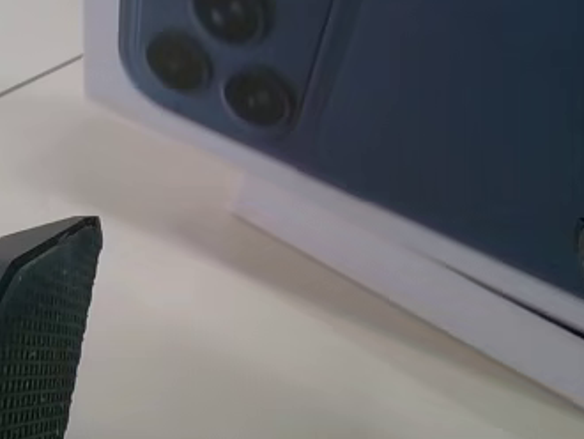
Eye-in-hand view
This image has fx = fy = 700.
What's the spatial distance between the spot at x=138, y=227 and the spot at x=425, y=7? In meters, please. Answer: 0.113 m
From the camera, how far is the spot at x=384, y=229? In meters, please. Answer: 0.173 m
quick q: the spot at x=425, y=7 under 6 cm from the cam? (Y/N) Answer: N
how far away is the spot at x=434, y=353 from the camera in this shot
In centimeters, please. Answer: 19.4 cm
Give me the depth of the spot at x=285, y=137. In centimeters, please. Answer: 16.7 cm
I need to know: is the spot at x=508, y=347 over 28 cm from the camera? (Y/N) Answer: N
